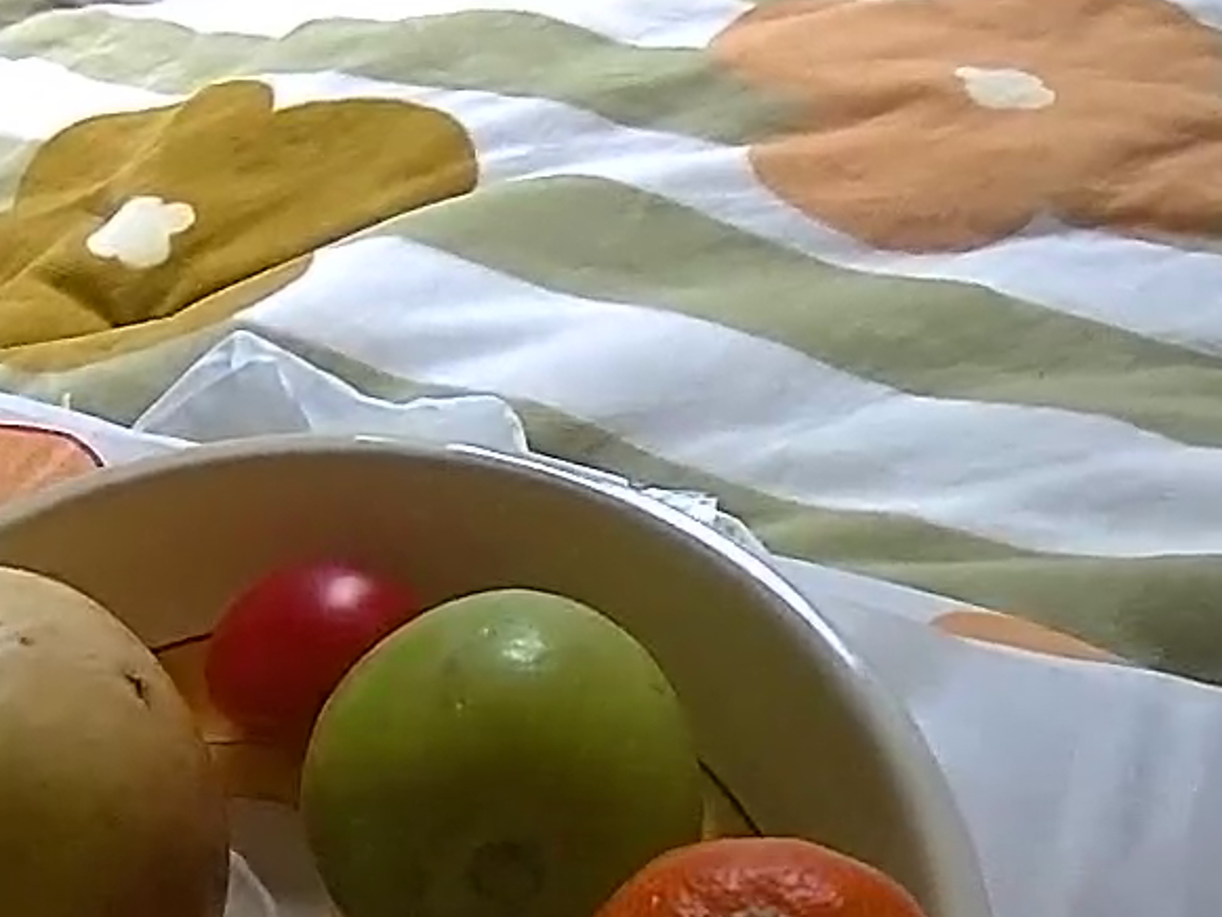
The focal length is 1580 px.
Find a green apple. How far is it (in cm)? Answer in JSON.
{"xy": [507, 781], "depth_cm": 18.9}
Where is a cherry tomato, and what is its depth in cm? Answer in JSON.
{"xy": [308, 623], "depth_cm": 23.3}
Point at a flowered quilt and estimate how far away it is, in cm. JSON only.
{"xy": [939, 13], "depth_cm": 76.8}
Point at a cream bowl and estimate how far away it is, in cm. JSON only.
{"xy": [876, 707], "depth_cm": 21.1}
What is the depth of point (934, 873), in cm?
19.5
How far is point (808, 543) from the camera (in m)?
0.529
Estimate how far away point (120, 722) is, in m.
0.186
